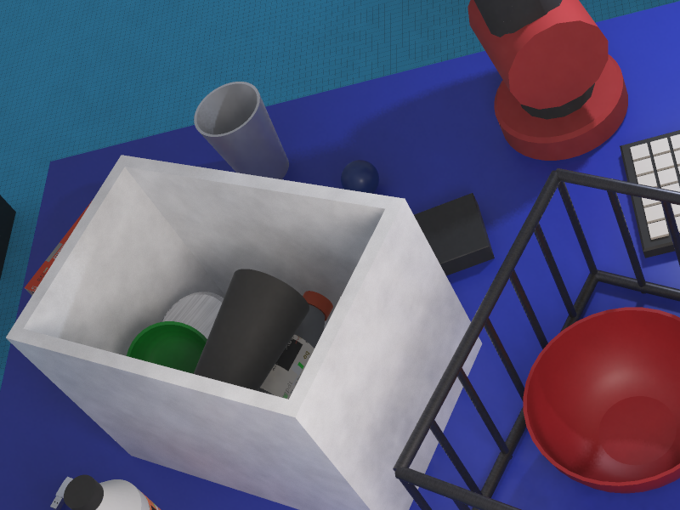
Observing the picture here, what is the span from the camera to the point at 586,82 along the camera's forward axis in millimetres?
1184

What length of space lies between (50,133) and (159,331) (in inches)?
79.91

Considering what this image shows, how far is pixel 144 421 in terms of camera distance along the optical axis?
3.607 feet

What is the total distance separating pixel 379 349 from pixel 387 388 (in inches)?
1.53

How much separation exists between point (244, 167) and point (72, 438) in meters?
0.332

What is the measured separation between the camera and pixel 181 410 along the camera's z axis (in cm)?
102.2

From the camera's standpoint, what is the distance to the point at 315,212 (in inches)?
41.38

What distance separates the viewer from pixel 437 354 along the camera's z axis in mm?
1083

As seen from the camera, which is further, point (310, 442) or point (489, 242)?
point (489, 242)

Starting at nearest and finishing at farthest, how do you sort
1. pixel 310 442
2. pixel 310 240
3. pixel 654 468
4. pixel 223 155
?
1. pixel 310 442
2. pixel 654 468
3. pixel 310 240
4. pixel 223 155

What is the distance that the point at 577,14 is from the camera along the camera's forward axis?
3.729ft

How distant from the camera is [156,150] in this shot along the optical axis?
1481mm

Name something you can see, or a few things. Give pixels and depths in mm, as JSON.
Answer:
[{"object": "cup", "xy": [246, 140], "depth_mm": 1307}, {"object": "box", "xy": [456, 234], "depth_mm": 1213}]

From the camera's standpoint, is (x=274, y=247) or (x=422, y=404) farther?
(x=274, y=247)

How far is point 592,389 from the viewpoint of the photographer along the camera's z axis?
1.071m

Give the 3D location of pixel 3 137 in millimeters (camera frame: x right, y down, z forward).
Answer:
(-831, -291, 3122)

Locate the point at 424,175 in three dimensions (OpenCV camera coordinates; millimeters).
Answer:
(87, -82, 1302)

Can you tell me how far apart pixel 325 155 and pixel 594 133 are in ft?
0.995
